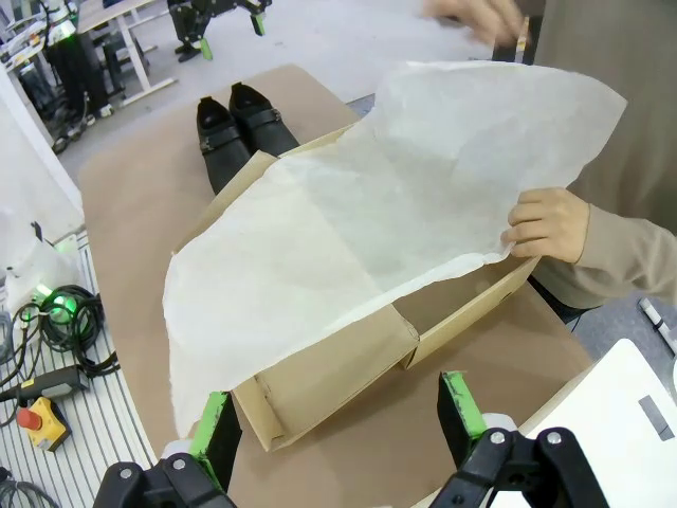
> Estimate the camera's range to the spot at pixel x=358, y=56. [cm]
It's about 213.5 cm away.
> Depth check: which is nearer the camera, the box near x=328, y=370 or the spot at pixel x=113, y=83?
the box near x=328, y=370
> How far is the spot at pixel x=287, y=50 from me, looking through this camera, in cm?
It's 230.8 cm away.
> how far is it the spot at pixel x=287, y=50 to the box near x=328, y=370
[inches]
I get 95.7 in.
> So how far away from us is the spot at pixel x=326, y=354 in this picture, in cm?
It's roughly 50.2 cm from the lens.
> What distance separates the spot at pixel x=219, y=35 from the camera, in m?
About 2.644 m from the camera.
